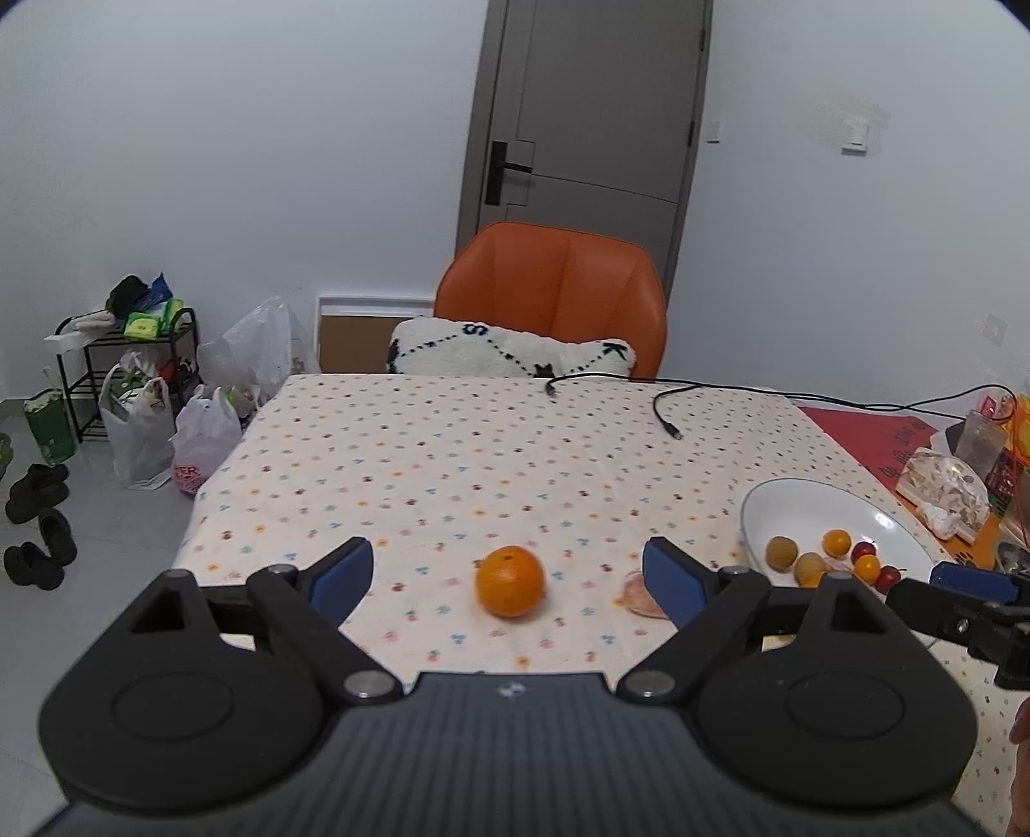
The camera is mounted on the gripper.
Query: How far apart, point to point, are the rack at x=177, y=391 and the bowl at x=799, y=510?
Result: 71.7 in.
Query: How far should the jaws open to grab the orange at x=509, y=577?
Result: 1.6 in.
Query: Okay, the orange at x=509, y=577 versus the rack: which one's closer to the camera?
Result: The orange.
